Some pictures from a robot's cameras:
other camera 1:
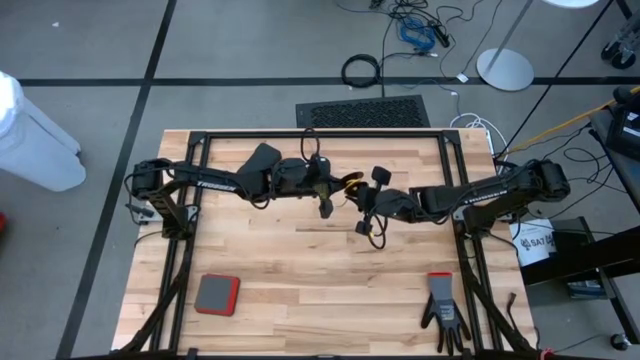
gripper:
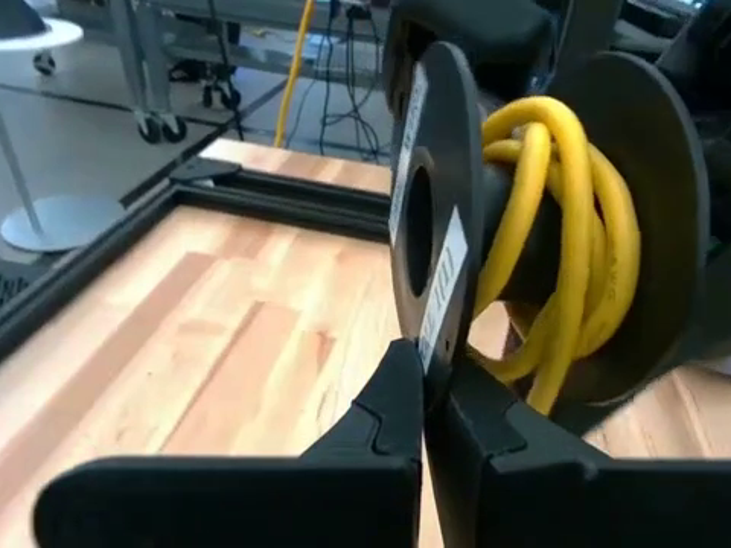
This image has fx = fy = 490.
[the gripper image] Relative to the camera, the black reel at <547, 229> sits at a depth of 10.6 centimeters.
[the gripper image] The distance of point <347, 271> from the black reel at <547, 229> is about 37.6 centimeters.
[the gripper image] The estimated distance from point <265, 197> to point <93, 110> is 265.2 centimeters.
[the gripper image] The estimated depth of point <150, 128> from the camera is 236.9 centimeters.
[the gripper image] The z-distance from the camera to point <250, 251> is 48.8 centimeters.
